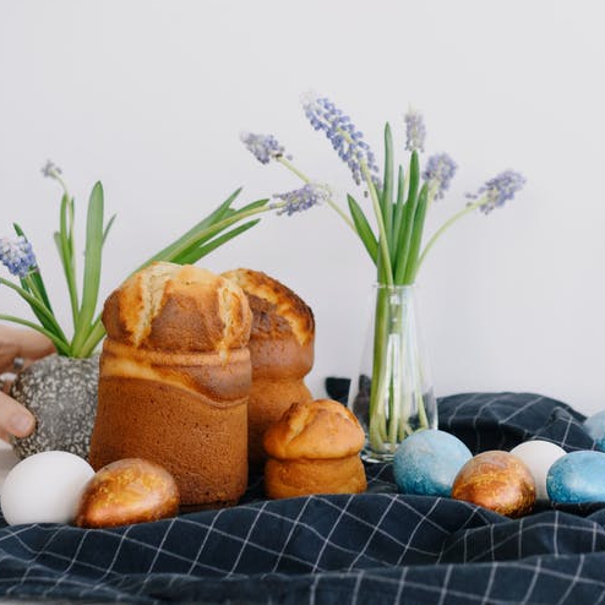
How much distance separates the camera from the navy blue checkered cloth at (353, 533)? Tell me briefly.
Looks like 61.0 cm.
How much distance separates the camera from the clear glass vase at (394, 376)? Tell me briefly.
Looks like 80.8 cm.
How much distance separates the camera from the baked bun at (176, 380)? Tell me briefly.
Looks like 69.3 cm.
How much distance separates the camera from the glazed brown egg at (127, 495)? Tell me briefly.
Looks like 62.6 cm.
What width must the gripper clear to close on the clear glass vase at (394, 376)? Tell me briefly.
Just about 5.0 cm.
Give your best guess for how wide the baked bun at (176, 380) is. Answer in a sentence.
That'd be about 8.5 cm.
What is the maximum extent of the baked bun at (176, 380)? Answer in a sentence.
I'd put the baked bun at (176, 380) at 13.7 cm.
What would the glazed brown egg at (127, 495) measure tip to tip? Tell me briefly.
around 5.3 cm
